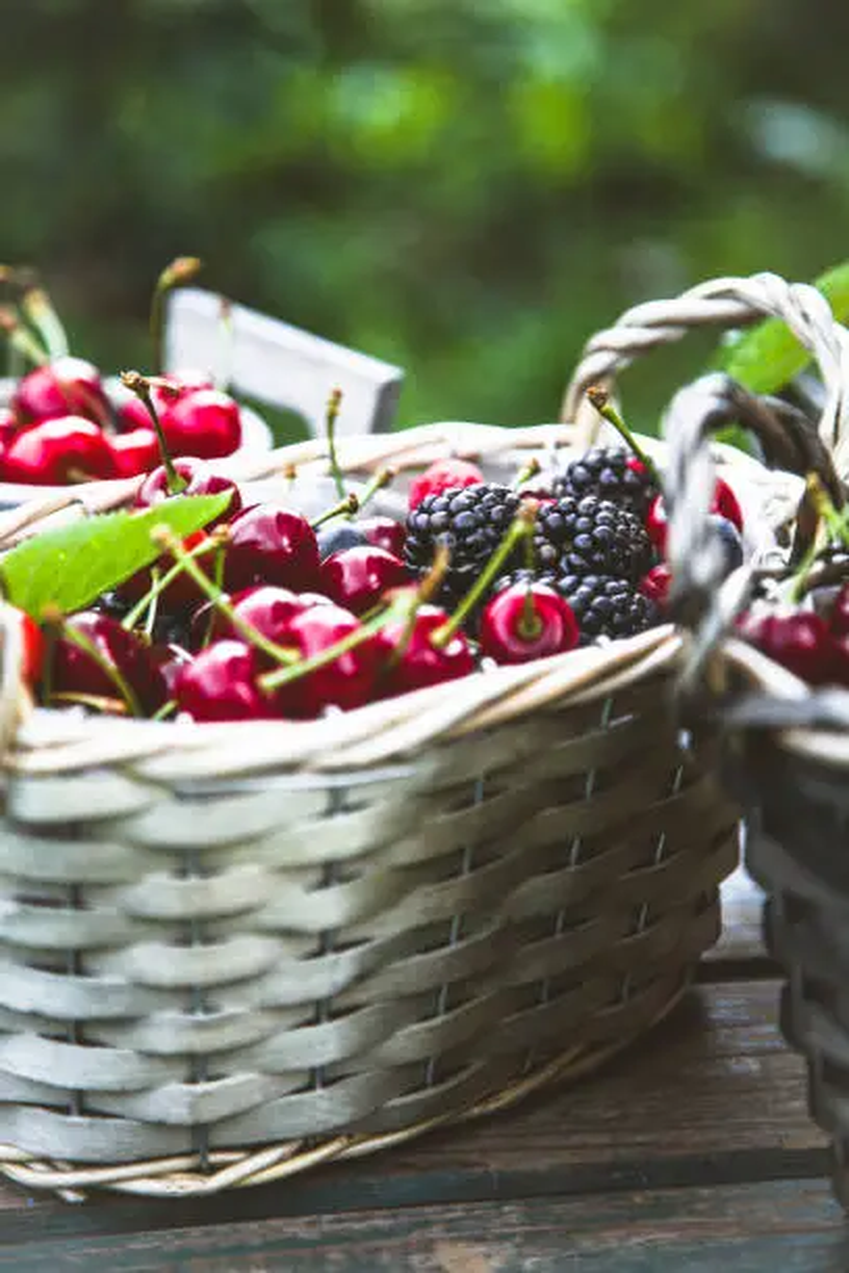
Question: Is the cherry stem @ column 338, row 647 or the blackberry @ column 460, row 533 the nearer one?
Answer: cherry stem

